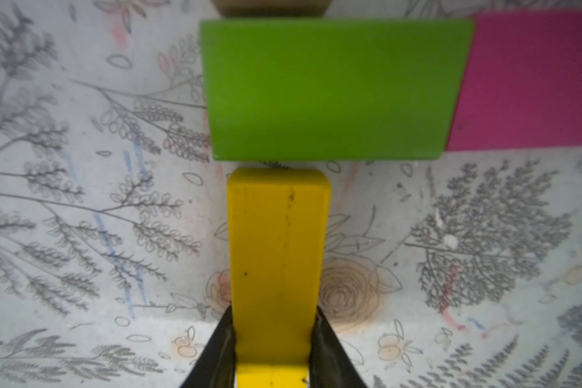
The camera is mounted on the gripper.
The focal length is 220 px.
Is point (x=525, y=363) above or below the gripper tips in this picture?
In the picture, point (x=525, y=363) is below the gripper tips.

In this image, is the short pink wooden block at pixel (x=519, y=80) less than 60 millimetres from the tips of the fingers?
No.

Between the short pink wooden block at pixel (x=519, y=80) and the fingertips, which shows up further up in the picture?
In the picture, the short pink wooden block at pixel (x=519, y=80) appears further up.

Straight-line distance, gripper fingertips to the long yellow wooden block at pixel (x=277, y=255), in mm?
My estimate: 43 millimetres.

